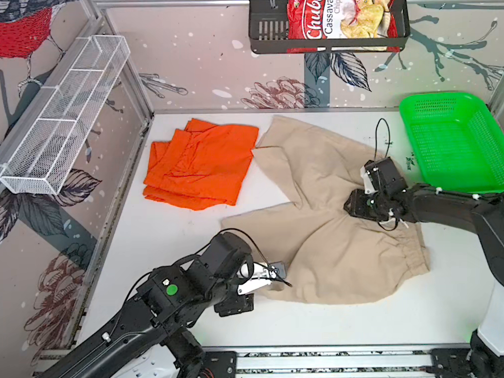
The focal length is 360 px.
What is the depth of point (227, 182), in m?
0.997
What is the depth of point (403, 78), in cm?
120.2
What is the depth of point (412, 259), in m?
0.868
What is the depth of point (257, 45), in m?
0.941
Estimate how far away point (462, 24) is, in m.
1.043
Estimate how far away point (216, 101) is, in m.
1.240
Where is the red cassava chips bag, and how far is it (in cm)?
(324, 15), 89.6 cm
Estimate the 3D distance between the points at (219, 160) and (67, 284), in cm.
47.7
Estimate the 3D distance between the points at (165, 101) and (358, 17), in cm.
71.7
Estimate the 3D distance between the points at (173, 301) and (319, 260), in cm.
45.5
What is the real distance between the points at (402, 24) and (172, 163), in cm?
74.7
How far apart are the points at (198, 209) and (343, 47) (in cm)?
57.3
